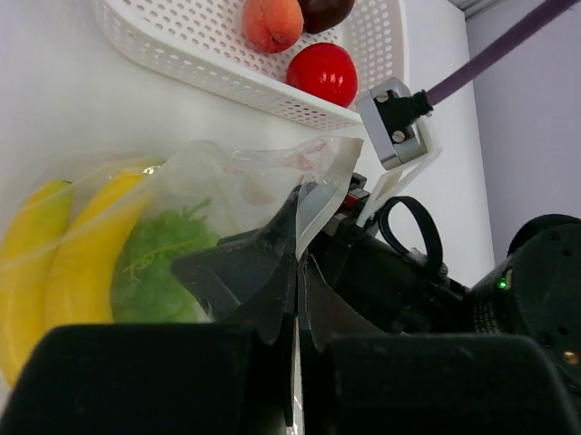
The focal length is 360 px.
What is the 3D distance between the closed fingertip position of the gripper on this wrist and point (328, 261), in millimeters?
35

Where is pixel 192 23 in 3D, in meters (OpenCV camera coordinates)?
(-0.104, -0.199, 0.358)

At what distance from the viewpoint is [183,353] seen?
33mm

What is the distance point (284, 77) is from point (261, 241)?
293 mm

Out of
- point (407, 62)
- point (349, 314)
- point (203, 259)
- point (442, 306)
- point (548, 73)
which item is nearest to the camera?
point (349, 314)

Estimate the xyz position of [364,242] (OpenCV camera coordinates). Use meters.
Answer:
(0.037, 0.013, 0.189)

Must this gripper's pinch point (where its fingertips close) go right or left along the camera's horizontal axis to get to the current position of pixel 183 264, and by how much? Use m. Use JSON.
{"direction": "left", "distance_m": 0.072}

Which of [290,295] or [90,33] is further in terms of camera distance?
[90,33]

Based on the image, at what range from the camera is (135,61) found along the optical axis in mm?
313

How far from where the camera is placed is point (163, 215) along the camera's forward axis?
29.3cm

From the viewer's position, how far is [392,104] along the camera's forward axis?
157mm

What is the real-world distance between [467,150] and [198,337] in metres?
0.733

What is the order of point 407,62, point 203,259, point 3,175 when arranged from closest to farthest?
point 203,259 → point 3,175 → point 407,62

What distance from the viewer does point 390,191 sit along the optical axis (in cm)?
17.9

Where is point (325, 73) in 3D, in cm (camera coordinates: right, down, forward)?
(3.2, -15.2, 37.2)

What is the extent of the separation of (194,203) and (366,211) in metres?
0.184

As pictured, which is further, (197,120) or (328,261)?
(197,120)

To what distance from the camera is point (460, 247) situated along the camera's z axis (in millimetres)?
609

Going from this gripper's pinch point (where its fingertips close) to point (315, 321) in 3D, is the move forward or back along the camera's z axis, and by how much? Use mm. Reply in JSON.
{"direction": "back", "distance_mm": 70}

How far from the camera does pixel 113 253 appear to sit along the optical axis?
0.254m

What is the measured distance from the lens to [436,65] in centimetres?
63.9

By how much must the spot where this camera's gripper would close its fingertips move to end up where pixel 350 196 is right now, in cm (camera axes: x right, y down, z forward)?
(2.9, -3.1, 4.4)

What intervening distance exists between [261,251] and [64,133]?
20.8 centimetres

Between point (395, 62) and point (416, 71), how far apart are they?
0.616 ft

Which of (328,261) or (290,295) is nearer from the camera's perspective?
(290,295)

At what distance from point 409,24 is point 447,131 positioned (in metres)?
0.195

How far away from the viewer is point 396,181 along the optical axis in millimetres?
178
